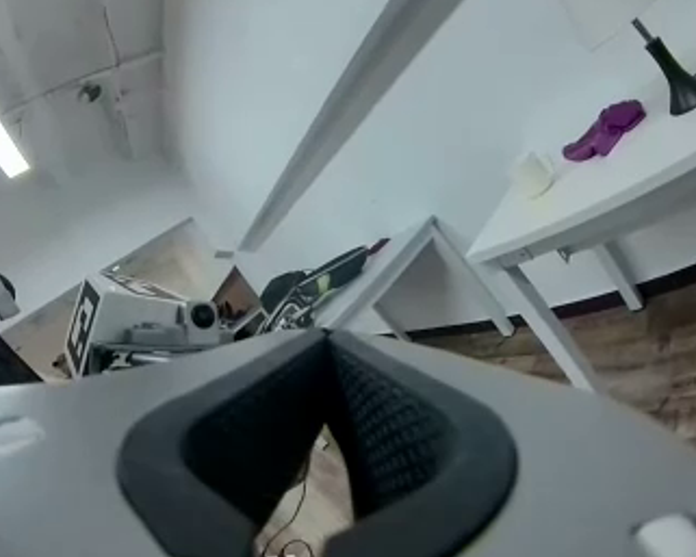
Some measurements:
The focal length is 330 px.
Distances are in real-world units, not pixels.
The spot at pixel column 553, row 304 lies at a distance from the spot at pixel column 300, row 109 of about 4.9 ft.
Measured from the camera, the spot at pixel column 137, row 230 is 10.3 ft away.
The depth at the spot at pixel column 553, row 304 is 4.6 ft.
